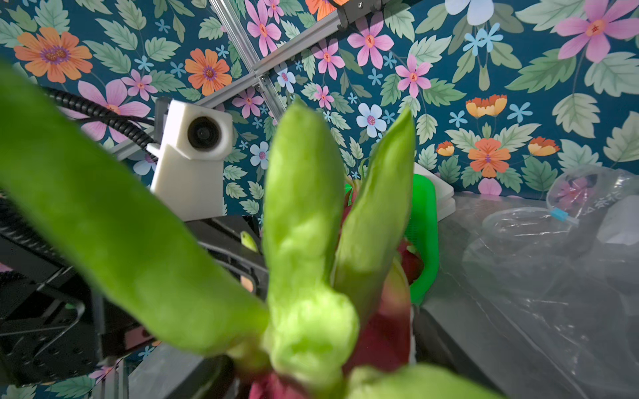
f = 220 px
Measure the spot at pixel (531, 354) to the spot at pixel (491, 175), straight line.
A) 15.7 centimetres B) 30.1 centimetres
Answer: B
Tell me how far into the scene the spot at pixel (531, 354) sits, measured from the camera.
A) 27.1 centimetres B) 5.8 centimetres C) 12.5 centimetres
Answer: A
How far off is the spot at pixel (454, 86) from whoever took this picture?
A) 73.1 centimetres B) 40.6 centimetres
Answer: B
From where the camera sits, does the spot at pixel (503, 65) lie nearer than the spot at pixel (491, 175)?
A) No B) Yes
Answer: B
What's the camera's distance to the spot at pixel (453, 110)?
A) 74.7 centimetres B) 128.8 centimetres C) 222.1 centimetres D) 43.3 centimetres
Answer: D
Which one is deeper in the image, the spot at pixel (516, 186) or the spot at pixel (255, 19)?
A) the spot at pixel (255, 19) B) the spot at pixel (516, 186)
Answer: A
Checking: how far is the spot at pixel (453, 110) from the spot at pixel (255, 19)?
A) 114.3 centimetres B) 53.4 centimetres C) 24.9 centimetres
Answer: B
